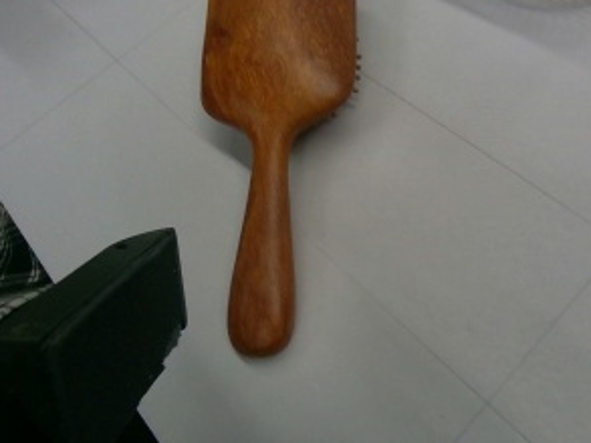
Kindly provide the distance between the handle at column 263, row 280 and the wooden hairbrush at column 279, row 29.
12.4 cm
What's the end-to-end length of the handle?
9.7 cm
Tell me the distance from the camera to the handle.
19.0 cm
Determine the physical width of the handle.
2.3 cm
